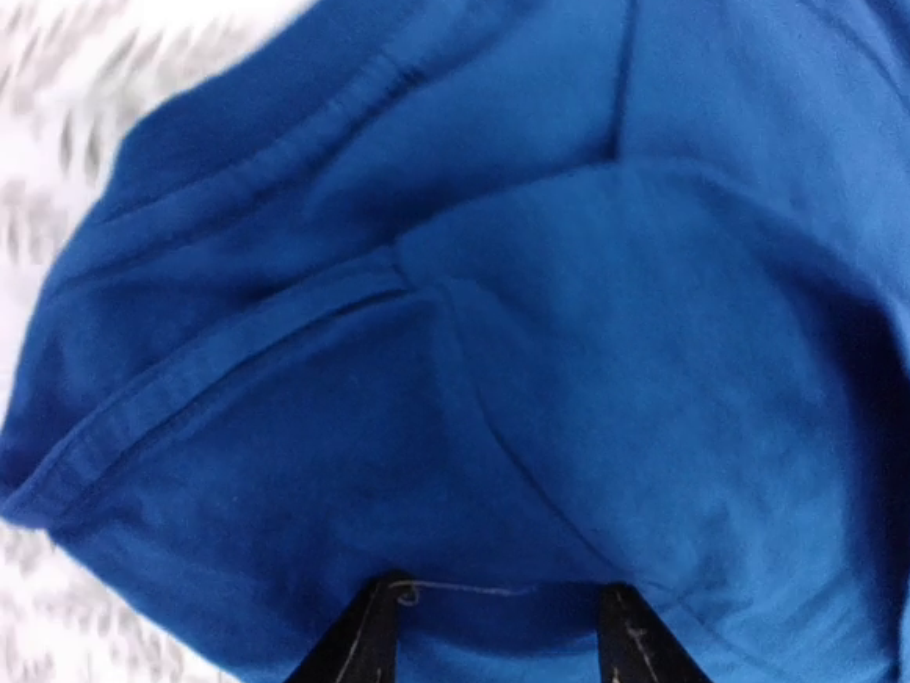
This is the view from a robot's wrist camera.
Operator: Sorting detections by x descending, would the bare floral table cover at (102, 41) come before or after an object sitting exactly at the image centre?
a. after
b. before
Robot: a
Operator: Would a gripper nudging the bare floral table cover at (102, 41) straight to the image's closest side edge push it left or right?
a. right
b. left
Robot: b
